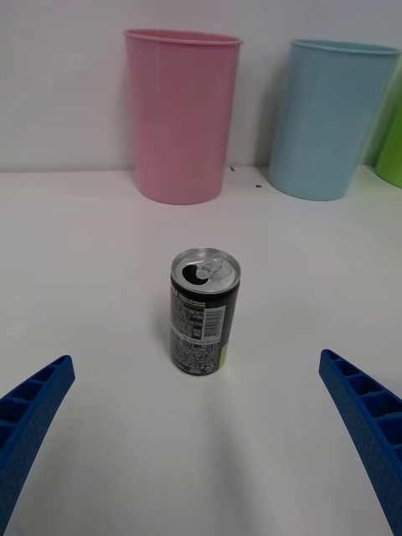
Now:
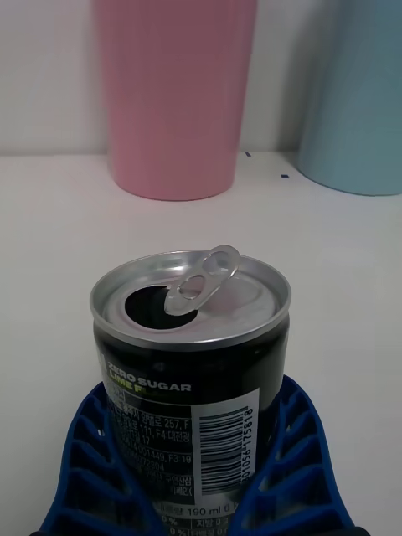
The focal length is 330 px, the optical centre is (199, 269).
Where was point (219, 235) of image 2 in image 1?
[212, 227]
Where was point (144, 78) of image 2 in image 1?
[165, 128]
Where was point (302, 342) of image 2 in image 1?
[259, 283]
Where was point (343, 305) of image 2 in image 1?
[285, 266]
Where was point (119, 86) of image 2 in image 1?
[148, 132]
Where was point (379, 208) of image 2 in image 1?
[321, 209]
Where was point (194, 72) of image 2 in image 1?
[196, 125]
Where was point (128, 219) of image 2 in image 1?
[151, 217]
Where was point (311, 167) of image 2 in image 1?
[276, 180]
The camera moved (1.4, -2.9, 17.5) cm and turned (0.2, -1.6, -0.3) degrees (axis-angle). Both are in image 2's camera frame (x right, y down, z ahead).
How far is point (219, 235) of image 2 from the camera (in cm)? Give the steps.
In image 1: (212, 227)
Lens distortion: small
Without the rotation = (212, 227) rotated by (-0.2, 1.6, 0.3) degrees = (221, 228)
Parallax in y = 228 - 235 = -7 px, too small to triangulate
Depth by eye ≈ 32.2 cm
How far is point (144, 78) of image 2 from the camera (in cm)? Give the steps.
In image 1: (165, 128)
Lens distortion: small
Without the rotation = (165, 128) rotated by (-0.2, 1.6, 0.3) degrees = (175, 130)
Parallax in y = 130 - 78 = 52 px
Pixels from centre = 130 - 269 = -139 px
Depth = (focal length · move down - pixels from centre · move ahead) / parallax = (330 · (-2.9) - (-139) · 17.5) / 52 = (-957 - (-2432.5)) / 52 = 1475.5 / 52 = 28.4 cm
